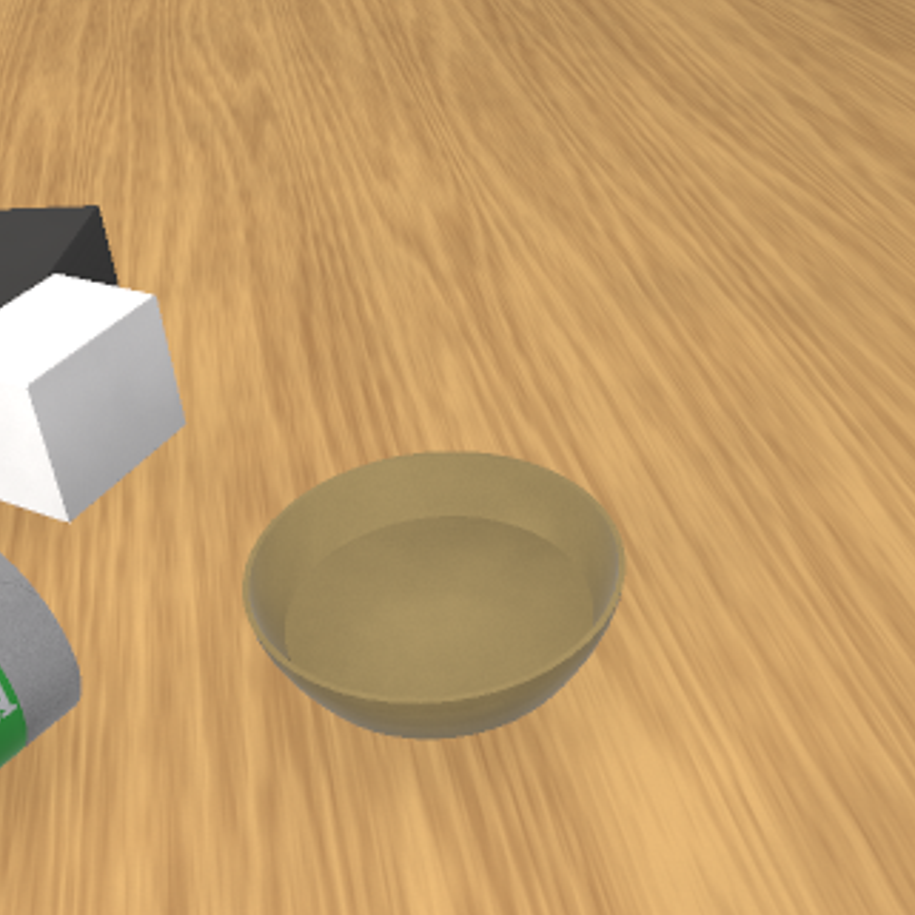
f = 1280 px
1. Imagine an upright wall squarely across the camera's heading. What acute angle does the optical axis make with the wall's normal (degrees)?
Approximately 35 degrees
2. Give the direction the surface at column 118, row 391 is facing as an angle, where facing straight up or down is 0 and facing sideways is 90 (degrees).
Approximately 90 degrees
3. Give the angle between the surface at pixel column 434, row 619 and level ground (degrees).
Approximately 0 degrees
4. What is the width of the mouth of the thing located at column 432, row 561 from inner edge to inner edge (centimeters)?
Approximately 9 centimeters
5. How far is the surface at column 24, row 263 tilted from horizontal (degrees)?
Approximately 0 degrees
